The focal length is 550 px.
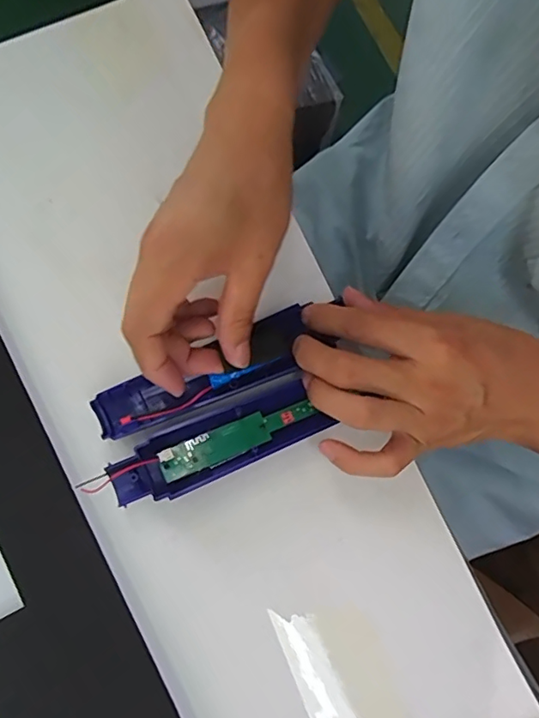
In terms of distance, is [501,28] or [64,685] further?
[64,685]

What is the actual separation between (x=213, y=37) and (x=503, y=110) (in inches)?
8.33

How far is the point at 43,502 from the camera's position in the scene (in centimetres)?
49.3

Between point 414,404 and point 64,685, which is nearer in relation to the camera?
point 414,404

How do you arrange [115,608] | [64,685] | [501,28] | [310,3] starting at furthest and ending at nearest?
[115,608] > [64,685] > [310,3] > [501,28]

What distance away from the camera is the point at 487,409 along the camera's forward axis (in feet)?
0.99

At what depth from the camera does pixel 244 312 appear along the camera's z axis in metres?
0.30

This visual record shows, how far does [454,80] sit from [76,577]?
49.0 cm

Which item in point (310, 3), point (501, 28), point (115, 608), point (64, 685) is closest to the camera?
point (501, 28)

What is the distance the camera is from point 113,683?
1.531ft

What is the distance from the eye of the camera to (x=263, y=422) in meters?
0.33

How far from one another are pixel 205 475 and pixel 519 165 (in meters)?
0.24

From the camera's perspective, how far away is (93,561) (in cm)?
51.0

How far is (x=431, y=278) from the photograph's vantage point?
0.40m

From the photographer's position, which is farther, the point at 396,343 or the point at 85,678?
the point at 85,678

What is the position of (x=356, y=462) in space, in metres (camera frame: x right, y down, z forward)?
(0.047, 0.058, 0.301)

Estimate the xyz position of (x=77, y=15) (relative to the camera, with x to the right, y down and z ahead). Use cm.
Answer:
(-14.2, -24.8, 41.9)

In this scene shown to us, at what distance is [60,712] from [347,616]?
30.8cm

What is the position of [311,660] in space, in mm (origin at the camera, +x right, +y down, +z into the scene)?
(24, 177, 304)

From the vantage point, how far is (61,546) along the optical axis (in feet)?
1.63

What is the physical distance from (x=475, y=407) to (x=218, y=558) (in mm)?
182

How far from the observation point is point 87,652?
0.47m

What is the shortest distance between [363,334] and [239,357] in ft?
0.23
